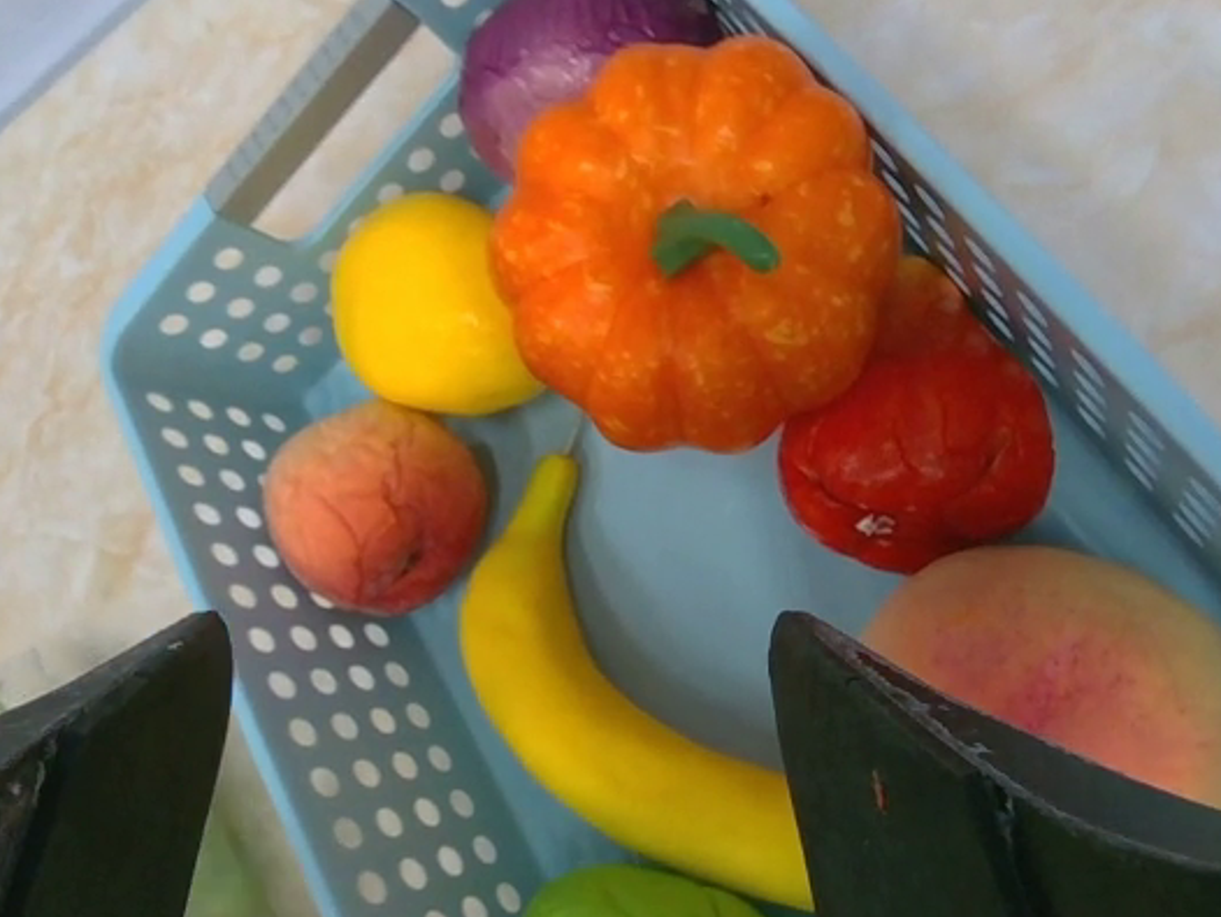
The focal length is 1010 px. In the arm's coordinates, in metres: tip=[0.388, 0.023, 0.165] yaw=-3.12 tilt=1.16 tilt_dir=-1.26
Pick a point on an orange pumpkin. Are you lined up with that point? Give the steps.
Orange pumpkin: pixel (697, 237)
Going straight down, the gripper lands at: (809, 670)
Gap right in the picture ~ 0.022 m (measured parallel to the ground, though from here the point appears left of the landing spot)
Gap up in the picture ~ 0.071 m
Picture right, in the arm's axes = (cos(yaw), sin(yaw)) = (cos(-3.12), sin(-3.12)) = (-1.000, -0.022)
Picture up, in the arm's axes = (-sin(yaw), cos(yaw)) = (0.022, -1.000)
Move = gap right * picture right + gap up * picture up = 0.022 * (-1.000, -0.022) + 0.071 * (0.022, -1.000) = (-0.020, -0.071) m
New position = tip + move = (0.388, 0.023) + (-0.020, -0.071) = (0.368, -0.048) m
Distance to move = sqrt((-0.020)**2 + (-0.071)**2) = 0.074 m
Lined up (within 0.02 m)? 0.074 >= 0.02, so no
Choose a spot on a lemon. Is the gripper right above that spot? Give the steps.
Lemon: pixel (421, 307)
Going straight down, the gripper lands at: (809, 670)
Gap right in the picture ~ -0.081 m
Gap up in the picture ~ 0.098 m
Picture right, in the arm's axes = (cos(yaw), sin(yaw)) = (cos(-3.12), sin(-3.12)) = (-1.000, -0.022)
Picture up, in the arm's axes = (-sin(yaw), cos(yaw)) = (0.022, -1.000)
Move = gap right * picture right + gap up * picture up = -0.081 * (-1.000, -0.022) + 0.098 * (0.022, -1.000) = (0.083, -0.096) m
New position = tip + move = (0.388, 0.023) + (0.083, -0.096) = (0.471, -0.073) m
Distance to move = sqrt(0.083**2 + (-0.096)**2) = 0.127 m
Lined up (within 0.02 m)? 0.127 >= 0.02, so no
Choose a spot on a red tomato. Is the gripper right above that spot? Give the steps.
Red tomato: pixel (918, 451)
Going straight down, the gripper lands at: (809, 670)
Gap right in the picture ~ 0.044 m
Gap up in the picture ~ 0.041 m
Picture right, in the arm's axes = (cos(yaw), sin(yaw)) = (cos(-3.12), sin(-3.12)) = (-1.000, -0.022)
Picture up, in the arm's axes = (-sin(yaw), cos(yaw)) = (0.022, -1.000)
Move = gap right * picture right + gap up * picture up = 0.044 * (-1.000, -0.022) + 0.041 * (0.022, -1.000) = (-0.043, -0.042) m
New position = tip + move = (0.388, 0.023) + (-0.043, -0.042) = (0.345, -0.019) m
Distance to move = sqrt((-0.043)**2 + (-0.042)**2) = 0.060 m
Lined up (within 0.02 m)? 0.060 >= 0.02, so no
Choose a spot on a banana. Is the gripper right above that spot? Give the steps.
Banana: pixel (588, 713)
Going straight down, the gripper lands at: (809, 670)
Gap right in the picture ~ -0.047 m
Gap up in the picture ~ -0.011 m
Picture right, in the arm's axes = (cos(yaw), sin(yaw)) = (cos(-3.12), sin(-3.12)) = (-1.000, -0.022)
Picture up, in the arm's axes = (-sin(yaw), cos(yaw)) = (0.022, -1.000)
Move = gap right * picture right + gap up * picture up = -0.047 * (-1.000, -0.022) + (-0.011) * (0.022, -1.000) = (0.047, 0.012) m
New position = tip + move = (0.388, 0.023) + (0.047, 0.012) = (0.435, 0.035) m
Distance to move = sqrt(0.047**2 + 0.012**2) = 0.049 m
Lined up (within 0.02 m)? 0.049 >= 0.02, so no
